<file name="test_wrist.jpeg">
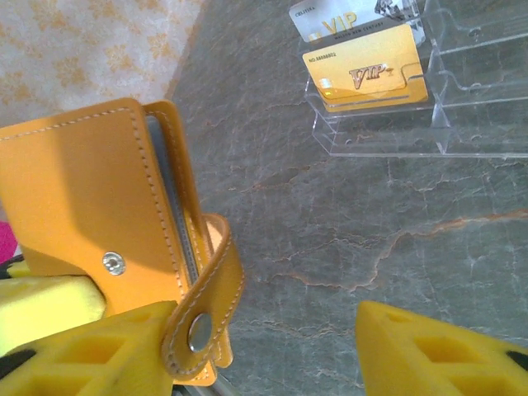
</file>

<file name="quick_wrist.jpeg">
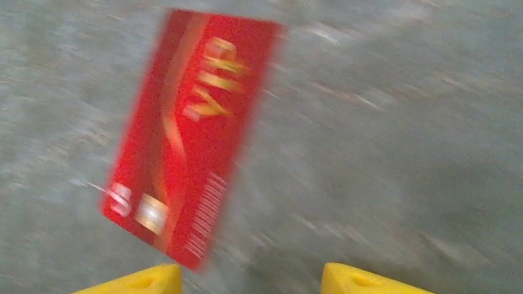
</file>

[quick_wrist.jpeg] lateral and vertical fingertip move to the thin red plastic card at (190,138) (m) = 0.022 to the left, 0.021 up
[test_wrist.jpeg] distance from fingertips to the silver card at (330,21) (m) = 0.215
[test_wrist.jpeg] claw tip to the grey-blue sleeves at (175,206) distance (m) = 0.046
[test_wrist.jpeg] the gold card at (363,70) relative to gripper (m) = 0.068 to the right, 0.052 up, 0.178 forward
